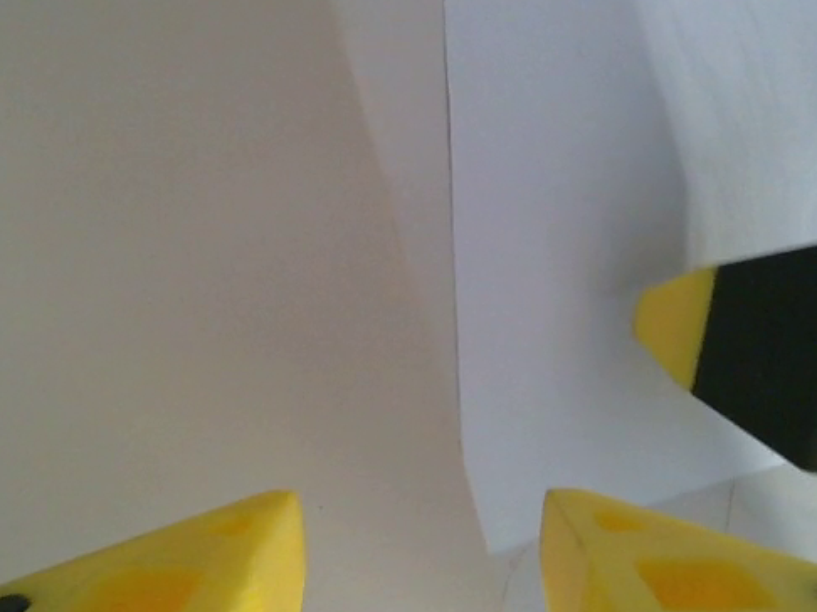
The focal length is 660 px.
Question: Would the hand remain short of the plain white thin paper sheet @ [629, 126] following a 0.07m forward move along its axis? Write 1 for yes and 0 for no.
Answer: 1

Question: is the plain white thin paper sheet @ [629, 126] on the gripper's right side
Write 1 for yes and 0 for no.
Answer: 1

